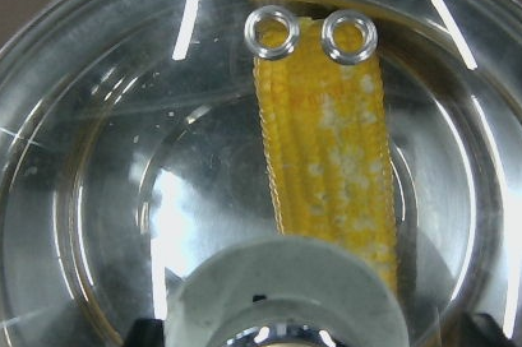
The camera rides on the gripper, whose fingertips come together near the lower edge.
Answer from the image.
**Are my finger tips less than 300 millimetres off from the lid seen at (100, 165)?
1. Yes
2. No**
1

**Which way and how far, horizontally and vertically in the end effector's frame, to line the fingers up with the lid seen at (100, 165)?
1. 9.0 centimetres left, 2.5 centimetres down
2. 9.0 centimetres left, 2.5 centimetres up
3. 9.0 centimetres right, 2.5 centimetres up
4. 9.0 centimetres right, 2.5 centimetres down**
2

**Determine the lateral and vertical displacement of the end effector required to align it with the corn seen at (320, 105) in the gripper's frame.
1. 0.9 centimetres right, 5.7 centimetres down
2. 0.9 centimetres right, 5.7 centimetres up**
2

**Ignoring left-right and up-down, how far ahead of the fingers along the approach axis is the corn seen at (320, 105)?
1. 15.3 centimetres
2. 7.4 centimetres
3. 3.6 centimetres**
2

